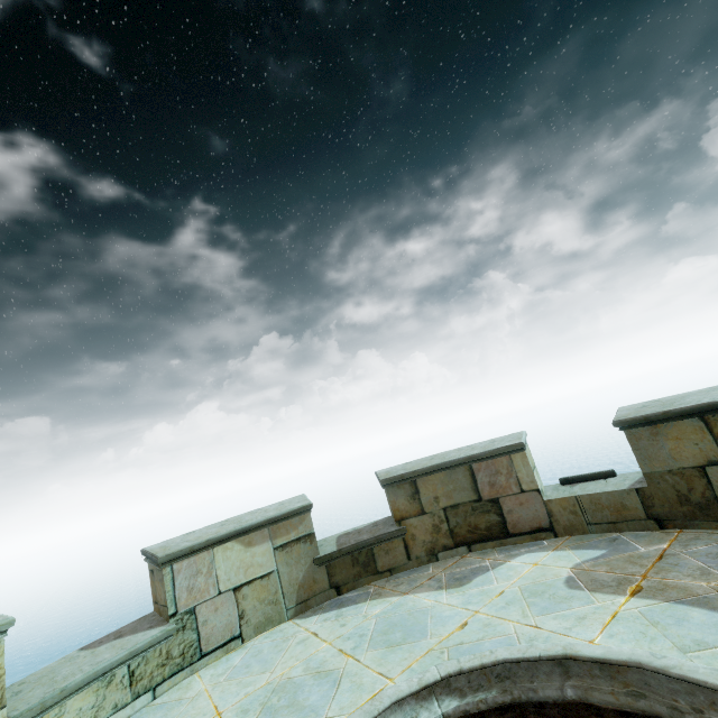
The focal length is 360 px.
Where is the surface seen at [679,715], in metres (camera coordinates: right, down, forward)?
(2.06, 2.29, 2.31)

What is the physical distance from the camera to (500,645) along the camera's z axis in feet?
10.7

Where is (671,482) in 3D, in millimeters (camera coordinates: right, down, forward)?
(3896, 1546, 4477)

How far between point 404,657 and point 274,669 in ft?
5.08

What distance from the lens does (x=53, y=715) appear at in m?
3.43

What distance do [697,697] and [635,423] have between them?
3.07 meters

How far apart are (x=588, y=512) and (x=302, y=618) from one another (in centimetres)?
432

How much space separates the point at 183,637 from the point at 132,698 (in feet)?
2.14

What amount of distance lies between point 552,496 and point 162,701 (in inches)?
220

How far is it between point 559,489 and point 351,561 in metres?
3.43

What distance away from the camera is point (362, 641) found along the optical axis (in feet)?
13.2

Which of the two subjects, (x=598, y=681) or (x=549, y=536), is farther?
(x=549, y=536)

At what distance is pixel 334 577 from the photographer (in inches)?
218

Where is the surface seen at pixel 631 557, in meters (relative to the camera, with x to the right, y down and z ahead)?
(3.14, 2.29, 4.15)

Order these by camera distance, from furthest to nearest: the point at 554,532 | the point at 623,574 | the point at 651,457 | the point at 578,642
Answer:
1. the point at 554,532
2. the point at 651,457
3. the point at 623,574
4. the point at 578,642

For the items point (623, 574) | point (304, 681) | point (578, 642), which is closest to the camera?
point (578, 642)

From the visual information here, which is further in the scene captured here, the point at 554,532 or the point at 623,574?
the point at 554,532

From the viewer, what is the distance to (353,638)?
13.5 feet

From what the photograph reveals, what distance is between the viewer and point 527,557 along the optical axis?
4.94 meters

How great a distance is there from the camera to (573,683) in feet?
9.06

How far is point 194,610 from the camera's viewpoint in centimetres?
460

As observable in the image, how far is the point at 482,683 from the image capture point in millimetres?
2973

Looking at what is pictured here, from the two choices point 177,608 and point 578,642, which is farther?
point 177,608
